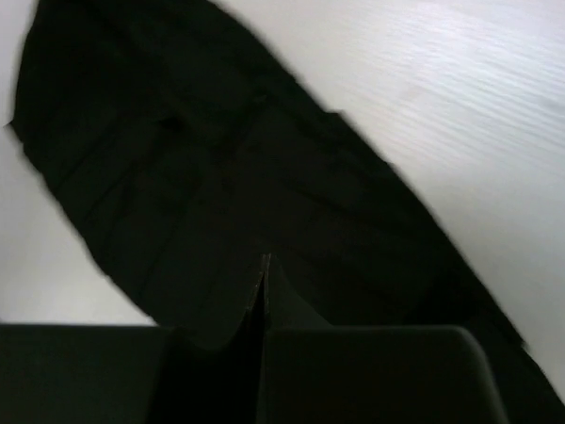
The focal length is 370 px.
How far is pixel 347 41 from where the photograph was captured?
22.5 centimetres

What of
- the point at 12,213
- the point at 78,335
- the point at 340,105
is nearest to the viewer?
the point at 78,335

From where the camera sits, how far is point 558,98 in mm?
180

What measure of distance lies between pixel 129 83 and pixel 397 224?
0.244 metres

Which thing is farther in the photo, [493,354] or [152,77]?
[152,77]

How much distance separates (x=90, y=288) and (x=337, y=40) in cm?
33.0

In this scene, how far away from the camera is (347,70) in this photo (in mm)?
227

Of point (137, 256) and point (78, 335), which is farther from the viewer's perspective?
point (137, 256)

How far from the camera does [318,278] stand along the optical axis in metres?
0.243

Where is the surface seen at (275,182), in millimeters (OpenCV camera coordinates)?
(-5, -20, 255)

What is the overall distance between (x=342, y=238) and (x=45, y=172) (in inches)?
12.51

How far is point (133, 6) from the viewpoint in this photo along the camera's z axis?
296 millimetres

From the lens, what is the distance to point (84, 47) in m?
0.329

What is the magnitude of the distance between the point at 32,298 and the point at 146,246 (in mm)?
227

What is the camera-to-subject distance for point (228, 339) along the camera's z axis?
64mm

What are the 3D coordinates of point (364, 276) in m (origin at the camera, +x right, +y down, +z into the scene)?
(0.051, 0.040, 0.230)

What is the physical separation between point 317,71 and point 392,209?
0.326 feet

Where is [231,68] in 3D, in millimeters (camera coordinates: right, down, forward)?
(-36, -101, 261)

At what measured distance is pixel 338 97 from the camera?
0.232 metres

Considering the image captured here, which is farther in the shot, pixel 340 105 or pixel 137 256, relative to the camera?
pixel 137 256

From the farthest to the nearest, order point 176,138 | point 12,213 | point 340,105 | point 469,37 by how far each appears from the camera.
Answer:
point 12,213 → point 176,138 → point 340,105 → point 469,37

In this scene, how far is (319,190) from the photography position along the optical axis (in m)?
0.240

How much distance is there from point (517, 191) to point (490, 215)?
18mm
